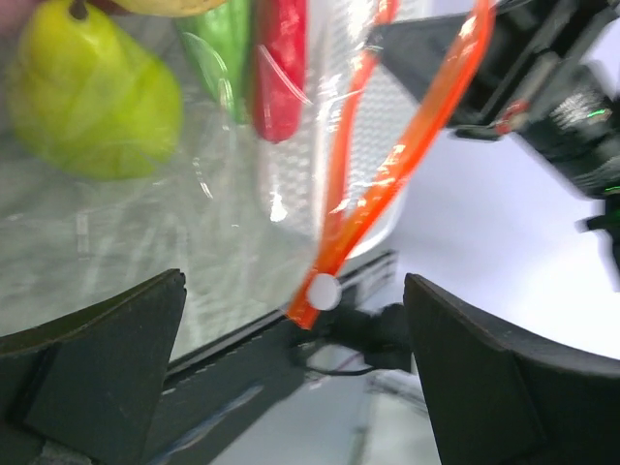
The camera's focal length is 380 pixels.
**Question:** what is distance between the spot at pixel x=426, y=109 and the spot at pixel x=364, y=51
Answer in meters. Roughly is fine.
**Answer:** ~0.08 m

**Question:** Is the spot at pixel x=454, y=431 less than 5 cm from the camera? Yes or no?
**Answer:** no

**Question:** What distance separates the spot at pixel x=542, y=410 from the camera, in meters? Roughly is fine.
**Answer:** ~0.06 m

